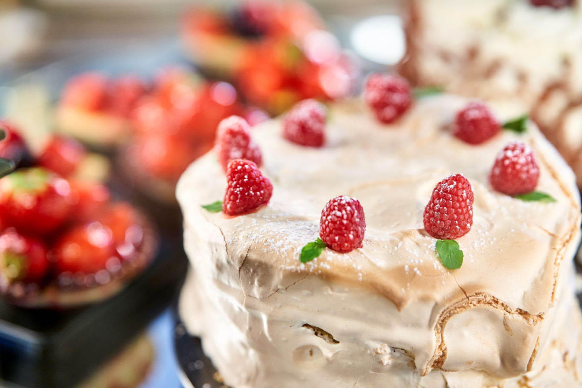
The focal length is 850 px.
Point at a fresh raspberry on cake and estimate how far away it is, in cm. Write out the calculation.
Location: (450, 209)
Endpoints: (440, 238), (461, 174)
Size in pixels = sqrt((461 - 440)^2 + (238 - 174)^2) = 67 px
True size ≈ 2.3 cm
Distance = focal length * true size / size in pixels = 850 * 2.3 / 67 = 29.2 cm
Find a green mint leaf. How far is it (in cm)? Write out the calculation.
Location: (536, 197)
Endpoints: (514, 196), (555, 198)
Size in pixels = sqrt((555 - 514)^2 + (198 - 196)^2) = 41 px
True size ≈ 1.5 cm
Distance = focal length * true size / size in pixels = 850 * 1.5 / 41 = 31.1 cm
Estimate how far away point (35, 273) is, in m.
0.373
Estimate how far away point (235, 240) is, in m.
0.304
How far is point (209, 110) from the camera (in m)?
0.458
